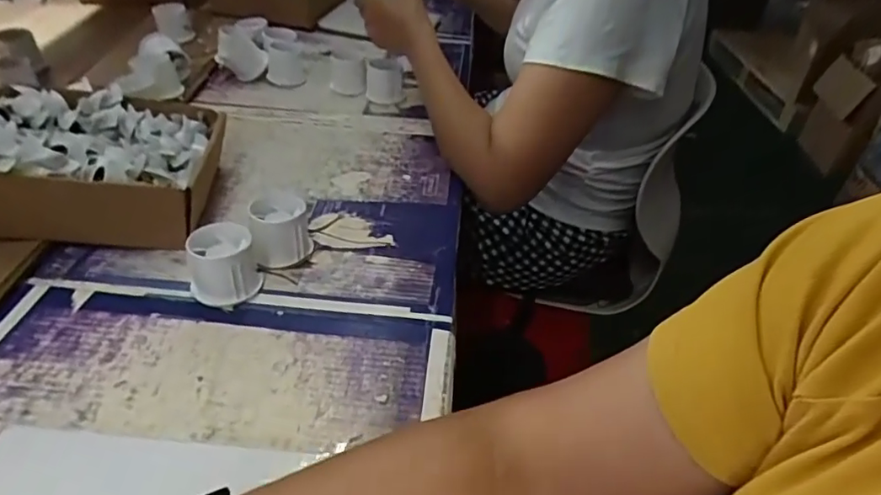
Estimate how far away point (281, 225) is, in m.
0.49
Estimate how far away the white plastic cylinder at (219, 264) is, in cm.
47.0
